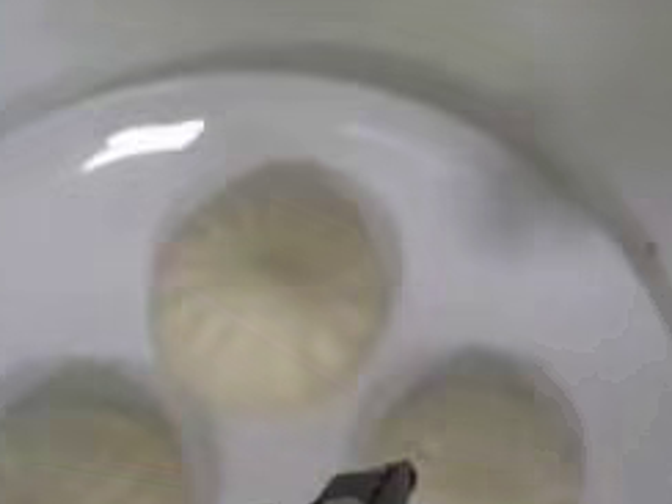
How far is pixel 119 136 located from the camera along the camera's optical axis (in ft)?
1.090

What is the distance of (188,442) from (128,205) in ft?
0.276

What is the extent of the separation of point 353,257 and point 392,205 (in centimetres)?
2.4

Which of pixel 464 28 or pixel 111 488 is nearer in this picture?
pixel 111 488

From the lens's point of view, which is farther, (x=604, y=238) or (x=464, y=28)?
(x=464, y=28)

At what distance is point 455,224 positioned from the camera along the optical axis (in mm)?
330

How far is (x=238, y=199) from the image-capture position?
1.102 feet

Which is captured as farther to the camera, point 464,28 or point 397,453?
point 464,28

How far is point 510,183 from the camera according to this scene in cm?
32.2

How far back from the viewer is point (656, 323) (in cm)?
31.9

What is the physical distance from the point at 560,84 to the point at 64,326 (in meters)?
0.204

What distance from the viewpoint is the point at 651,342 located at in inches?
12.58

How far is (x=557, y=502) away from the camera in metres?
0.324

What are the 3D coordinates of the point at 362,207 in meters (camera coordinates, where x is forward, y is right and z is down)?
(0.334, 0.011, -0.016)

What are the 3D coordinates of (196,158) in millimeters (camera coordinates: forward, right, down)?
(334, -46, -32)

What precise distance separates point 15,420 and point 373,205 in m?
0.138

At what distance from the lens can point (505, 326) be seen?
0.330 metres

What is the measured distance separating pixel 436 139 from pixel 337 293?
66 millimetres

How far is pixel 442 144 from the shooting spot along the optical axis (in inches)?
12.77

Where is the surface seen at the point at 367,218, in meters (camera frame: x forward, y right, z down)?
(0.334, 0.013, -0.012)

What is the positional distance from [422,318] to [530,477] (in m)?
0.071
